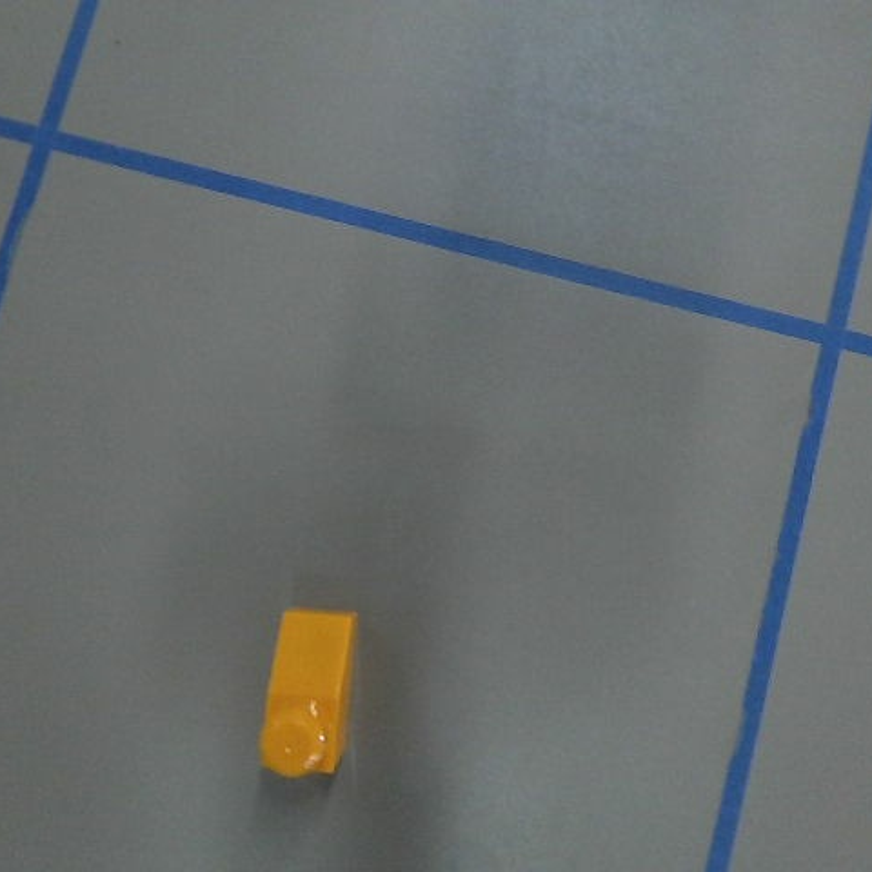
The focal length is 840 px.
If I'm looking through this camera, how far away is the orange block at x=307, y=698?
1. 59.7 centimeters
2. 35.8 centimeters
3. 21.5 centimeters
2
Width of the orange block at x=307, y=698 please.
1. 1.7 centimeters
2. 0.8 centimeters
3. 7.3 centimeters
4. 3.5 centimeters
4
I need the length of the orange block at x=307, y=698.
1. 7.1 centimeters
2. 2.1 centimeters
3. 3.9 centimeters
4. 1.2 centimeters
1
